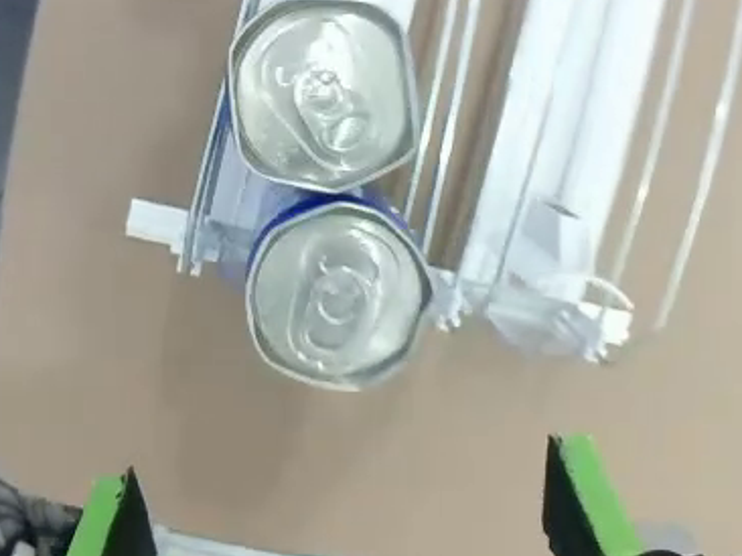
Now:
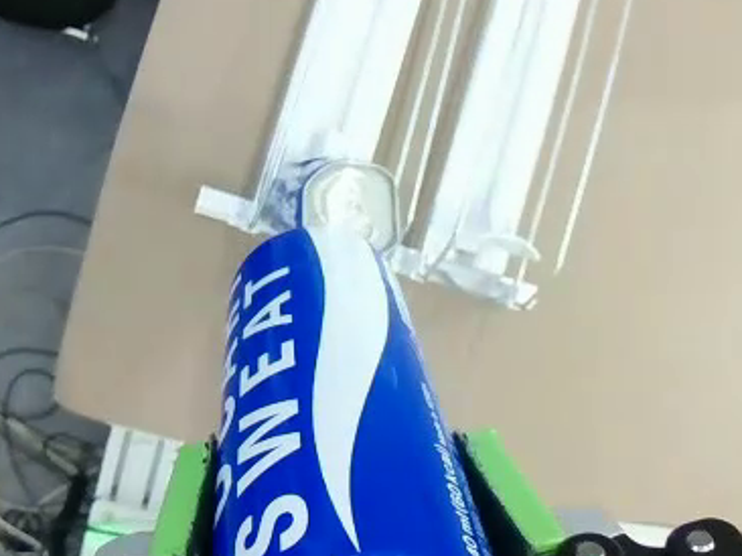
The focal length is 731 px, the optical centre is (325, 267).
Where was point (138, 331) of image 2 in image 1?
[73, 393]
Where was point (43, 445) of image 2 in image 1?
hidden
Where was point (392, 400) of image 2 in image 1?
moved
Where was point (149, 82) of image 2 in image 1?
[47, 57]
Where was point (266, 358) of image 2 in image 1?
out of view
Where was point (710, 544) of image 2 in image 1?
on the gripper
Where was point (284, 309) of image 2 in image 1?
out of view
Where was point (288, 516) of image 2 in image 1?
out of view
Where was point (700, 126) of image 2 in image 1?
out of view
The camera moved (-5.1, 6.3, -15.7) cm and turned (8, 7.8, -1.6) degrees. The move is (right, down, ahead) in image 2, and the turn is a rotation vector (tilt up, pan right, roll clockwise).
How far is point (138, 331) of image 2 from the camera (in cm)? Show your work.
Match in image 1: (73, 393)
Lens distortion: too large to triangulate
Estimated depth ≈ 47.5 cm
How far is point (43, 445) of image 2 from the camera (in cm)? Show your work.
Match in image 1: hidden, so can't triangulate
Estimated depth ≈ 134.8 cm
